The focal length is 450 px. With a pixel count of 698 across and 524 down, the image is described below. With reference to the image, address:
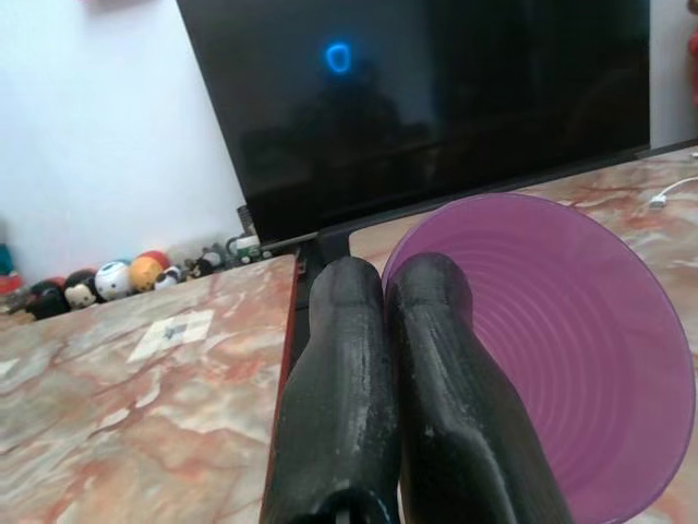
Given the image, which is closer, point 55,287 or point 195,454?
point 195,454

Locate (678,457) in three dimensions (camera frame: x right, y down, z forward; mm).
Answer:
(72, 43, 97)

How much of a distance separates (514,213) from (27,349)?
764 mm

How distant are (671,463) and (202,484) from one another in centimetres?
30.9

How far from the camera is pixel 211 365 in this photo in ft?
1.560

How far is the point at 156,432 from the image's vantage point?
0.388 metres

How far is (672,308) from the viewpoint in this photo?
4.17 inches

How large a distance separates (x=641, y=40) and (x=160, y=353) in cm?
118.5

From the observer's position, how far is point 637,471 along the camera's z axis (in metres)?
0.101

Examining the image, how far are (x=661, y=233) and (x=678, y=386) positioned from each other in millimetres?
459

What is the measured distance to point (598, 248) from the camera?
116mm

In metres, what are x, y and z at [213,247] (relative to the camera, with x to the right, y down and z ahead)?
(-0.413, -0.044, 1.307)

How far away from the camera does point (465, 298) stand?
0.300 feet

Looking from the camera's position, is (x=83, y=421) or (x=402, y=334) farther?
(x=83, y=421)

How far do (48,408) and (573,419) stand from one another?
54.1 cm

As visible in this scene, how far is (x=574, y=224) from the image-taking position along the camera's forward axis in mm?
117

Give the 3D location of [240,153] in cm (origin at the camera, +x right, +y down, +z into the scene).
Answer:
(-26.7, -25.8, 104.6)

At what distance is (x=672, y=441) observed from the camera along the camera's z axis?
9.9 cm

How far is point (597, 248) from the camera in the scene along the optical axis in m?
0.116

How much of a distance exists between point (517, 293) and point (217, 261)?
1.213m

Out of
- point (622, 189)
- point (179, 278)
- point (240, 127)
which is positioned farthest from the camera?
point (179, 278)

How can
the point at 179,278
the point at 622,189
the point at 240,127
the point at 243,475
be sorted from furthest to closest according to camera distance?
1. the point at 179,278
2. the point at 240,127
3. the point at 622,189
4. the point at 243,475

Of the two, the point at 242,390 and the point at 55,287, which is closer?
the point at 242,390
